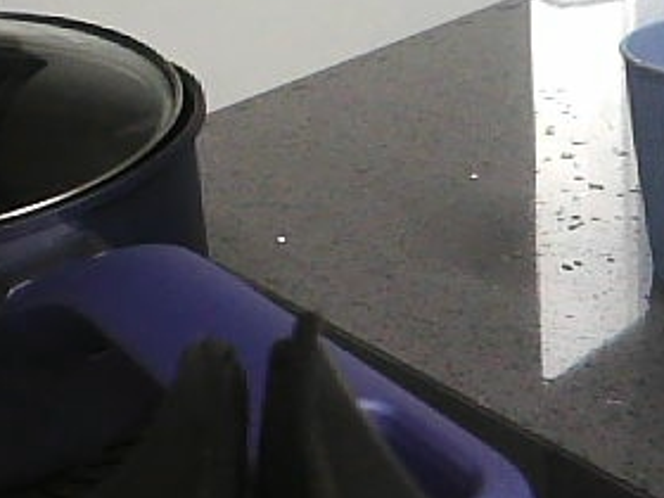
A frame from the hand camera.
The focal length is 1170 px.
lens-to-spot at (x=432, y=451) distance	18.8 cm
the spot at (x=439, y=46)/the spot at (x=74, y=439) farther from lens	the spot at (x=439, y=46)
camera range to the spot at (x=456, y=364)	49.6 cm
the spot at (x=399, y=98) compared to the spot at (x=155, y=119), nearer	the spot at (x=155, y=119)
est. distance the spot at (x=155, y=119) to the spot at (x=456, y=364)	19.8 cm
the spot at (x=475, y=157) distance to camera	67.6 cm
